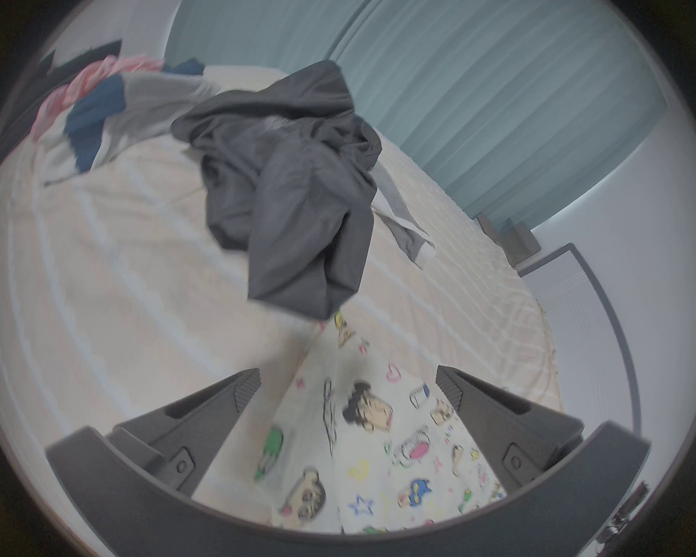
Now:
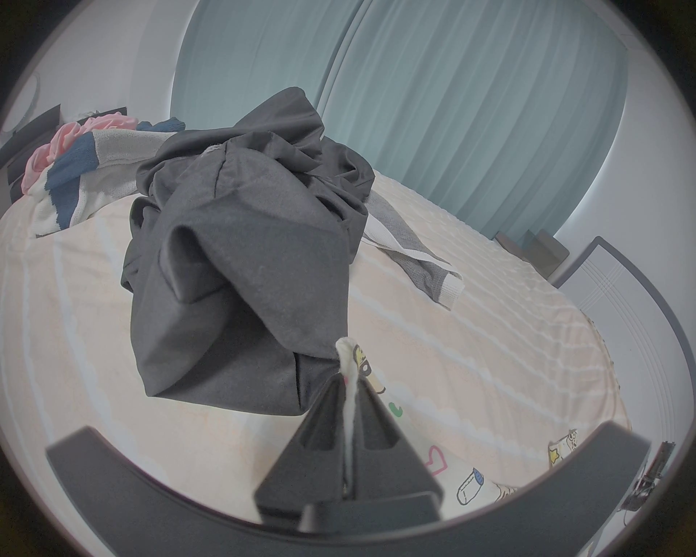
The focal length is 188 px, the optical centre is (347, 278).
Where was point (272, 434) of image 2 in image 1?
[308, 331]
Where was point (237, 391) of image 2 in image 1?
[301, 296]
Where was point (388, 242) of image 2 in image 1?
[383, 209]
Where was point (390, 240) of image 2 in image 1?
[386, 207]
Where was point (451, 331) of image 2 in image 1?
[420, 285]
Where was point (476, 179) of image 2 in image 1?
[472, 160]
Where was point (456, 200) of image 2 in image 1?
[448, 175]
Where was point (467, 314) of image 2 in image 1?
[434, 276]
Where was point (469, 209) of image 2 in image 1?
[459, 186]
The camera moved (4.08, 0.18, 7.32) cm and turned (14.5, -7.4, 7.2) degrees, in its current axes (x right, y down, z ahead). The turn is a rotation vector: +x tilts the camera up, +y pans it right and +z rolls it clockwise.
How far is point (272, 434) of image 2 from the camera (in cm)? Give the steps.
In image 1: (308, 331)
Lens distortion: too large to triangulate
Estimated depth ≈ 9.4 cm
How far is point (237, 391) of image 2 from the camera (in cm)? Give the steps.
In image 1: (301, 296)
Lens distortion: too large to triangulate
Estimated depth ≈ 7.8 cm
